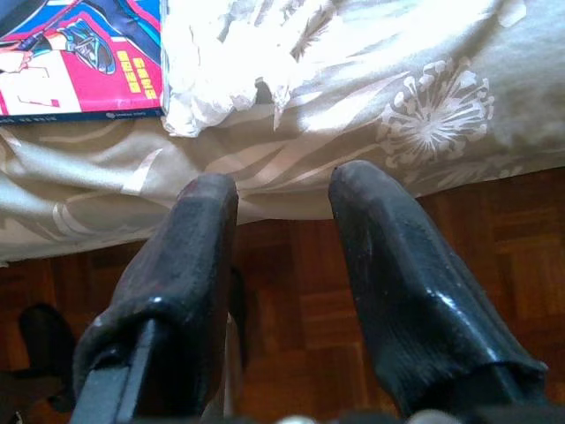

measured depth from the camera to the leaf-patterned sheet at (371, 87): 24.5 cm.
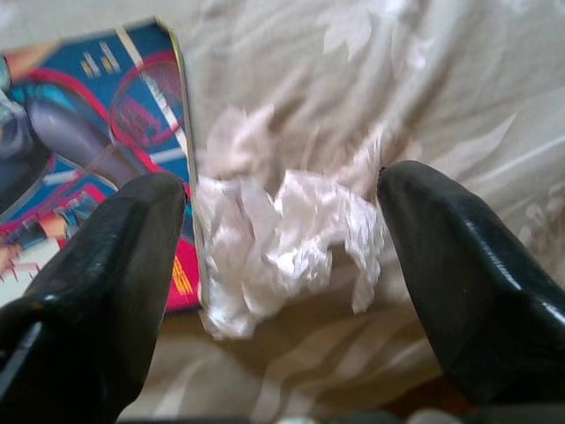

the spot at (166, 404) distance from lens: 16.0 cm.
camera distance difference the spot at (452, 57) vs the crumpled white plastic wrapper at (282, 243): 4.5 cm.
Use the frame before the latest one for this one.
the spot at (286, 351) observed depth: 69.5 cm.
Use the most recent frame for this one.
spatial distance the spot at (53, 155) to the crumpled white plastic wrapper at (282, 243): 12.3 cm.
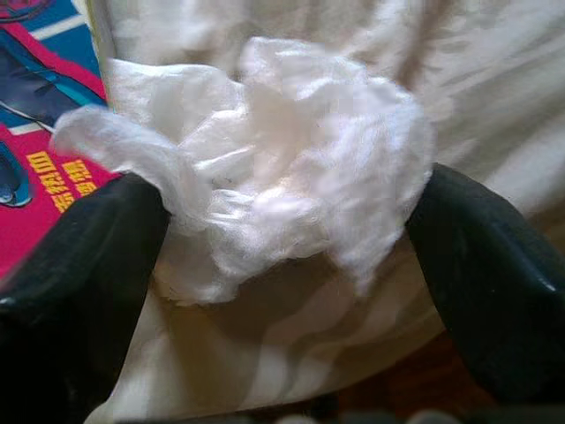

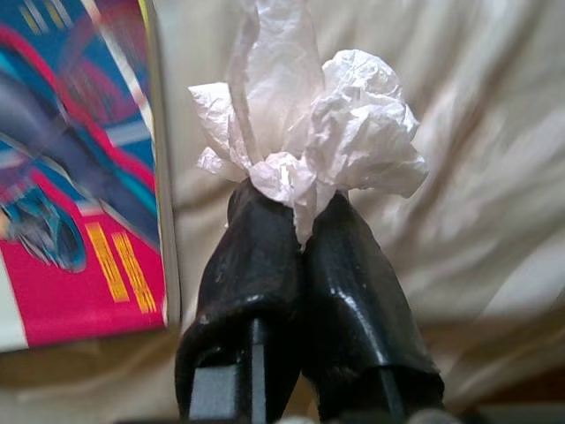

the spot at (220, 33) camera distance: 14.6 cm.
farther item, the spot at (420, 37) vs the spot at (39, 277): The spot at (420, 37).
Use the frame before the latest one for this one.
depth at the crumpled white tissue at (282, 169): 9.3 cm.
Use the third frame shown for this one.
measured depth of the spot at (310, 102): 8.8 cm.
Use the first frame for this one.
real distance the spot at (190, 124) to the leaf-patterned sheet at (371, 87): 12.5 cm.
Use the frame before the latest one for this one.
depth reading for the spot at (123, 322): 6.8 cm.
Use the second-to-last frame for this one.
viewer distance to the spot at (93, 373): 6.1 cm.
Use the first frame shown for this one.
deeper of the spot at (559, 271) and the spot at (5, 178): The spot at (559, 271).
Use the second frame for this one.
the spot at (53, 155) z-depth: 17.7 cm.
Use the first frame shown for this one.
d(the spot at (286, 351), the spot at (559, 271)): 56.8 cm.
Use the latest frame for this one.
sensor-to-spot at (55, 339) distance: 12.1 cm.
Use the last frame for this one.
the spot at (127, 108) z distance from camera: 13.1 cm.
